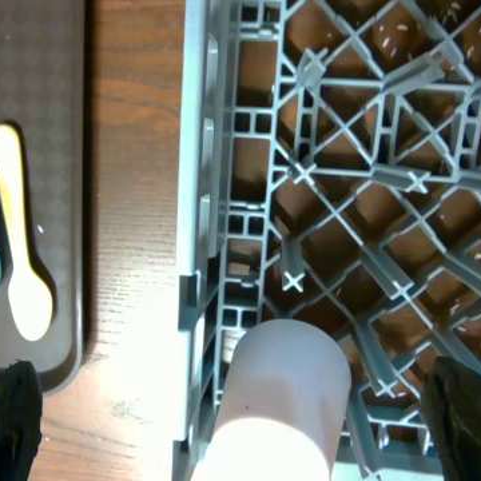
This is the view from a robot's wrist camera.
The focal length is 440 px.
how far do the fingers have to go forward to get to the yellow spoon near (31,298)
No need to be exact. 208 mm.
How much do the fingers need to go left or right to get in line with the yellow spoon? No need to be exact. 148 mm to the left.
